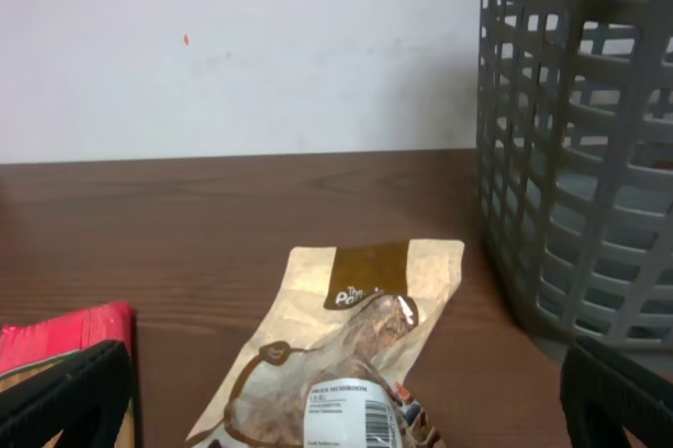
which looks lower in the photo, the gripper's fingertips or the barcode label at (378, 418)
the barcode label at (378, 418)

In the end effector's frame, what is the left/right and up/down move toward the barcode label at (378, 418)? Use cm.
right 2.7 cm / down 10.7 cm

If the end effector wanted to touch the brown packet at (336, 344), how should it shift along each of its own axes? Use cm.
right 0.8 cm / down 13.0 cm / forward 14.7 cm

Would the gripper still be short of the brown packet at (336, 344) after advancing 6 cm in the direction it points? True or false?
true

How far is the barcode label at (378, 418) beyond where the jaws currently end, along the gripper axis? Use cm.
7.0 cm

